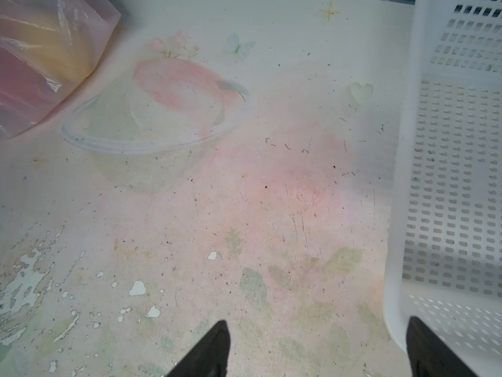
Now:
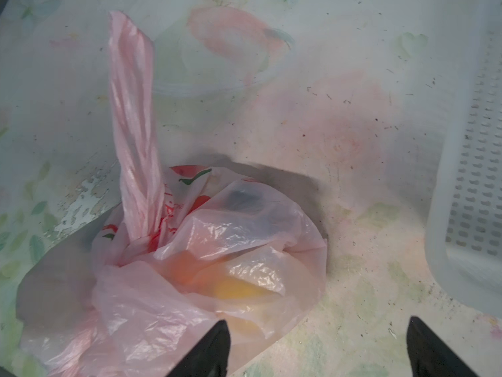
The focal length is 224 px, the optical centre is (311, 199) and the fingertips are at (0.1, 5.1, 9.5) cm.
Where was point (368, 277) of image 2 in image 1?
[339, 322]
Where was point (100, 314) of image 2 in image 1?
out of view
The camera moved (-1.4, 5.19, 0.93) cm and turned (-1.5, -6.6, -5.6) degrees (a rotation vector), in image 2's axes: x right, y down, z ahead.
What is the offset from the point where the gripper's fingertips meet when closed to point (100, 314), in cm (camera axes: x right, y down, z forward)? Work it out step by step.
Same point in image 1: out of view, so can't triangulate
Estimated depth ≈ 16.6 cm
Right of the camera ≈ -15.7 cm
Down from the camera ≈ 7.9 cm
Offset = (right, down, depth) − fingertips = (-15.7, 7.9, 16.6) − (0.1, 5.1, 9.5) = (-15.8, 2.8, 7.1) cm
Would closing now pinch that exact spot? no
